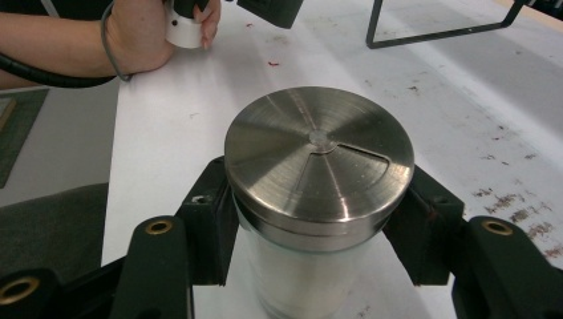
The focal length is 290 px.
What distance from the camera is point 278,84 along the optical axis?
27.1 centimetres

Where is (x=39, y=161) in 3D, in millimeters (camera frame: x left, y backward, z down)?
(912, -1078, 9)

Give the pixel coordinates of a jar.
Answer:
(312,265)

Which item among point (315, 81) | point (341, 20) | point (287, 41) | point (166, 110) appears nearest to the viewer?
point (166, 110)

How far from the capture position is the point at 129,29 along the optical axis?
0.773 ft

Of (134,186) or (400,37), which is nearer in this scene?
(134,186)

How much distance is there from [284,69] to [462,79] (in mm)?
175

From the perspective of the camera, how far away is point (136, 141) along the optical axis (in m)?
0.220

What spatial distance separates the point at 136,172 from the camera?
0.657 ft

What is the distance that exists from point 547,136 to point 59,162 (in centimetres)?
135.0

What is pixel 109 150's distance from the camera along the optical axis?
112.3 centimetres

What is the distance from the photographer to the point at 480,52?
318 mm

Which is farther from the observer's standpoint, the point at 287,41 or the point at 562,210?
the point at 287,41

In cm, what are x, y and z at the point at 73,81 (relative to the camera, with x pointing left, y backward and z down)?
(18.4, -25.4, -6.9)

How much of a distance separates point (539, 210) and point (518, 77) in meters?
0.170

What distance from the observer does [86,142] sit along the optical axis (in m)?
1.150

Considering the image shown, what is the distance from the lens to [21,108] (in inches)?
50.61

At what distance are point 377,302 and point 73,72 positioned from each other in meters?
0.292

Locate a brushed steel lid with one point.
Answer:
(319, 170)
